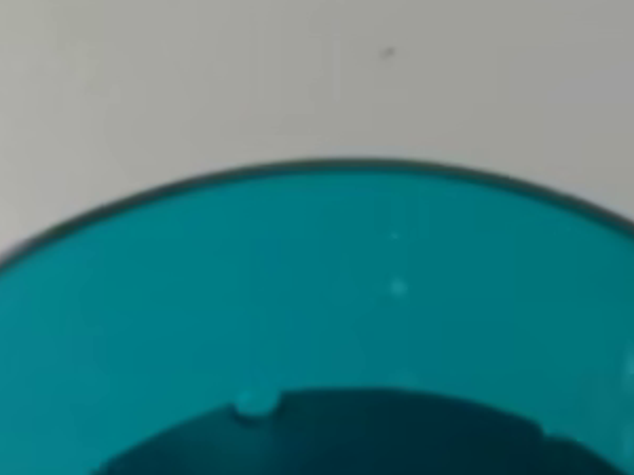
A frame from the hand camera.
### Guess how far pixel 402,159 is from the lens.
256 mm

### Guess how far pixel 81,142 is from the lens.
267 mm

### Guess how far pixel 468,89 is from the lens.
270 mm

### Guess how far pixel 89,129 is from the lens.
269 mm

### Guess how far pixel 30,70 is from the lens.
284 mm

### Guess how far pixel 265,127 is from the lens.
266 mm

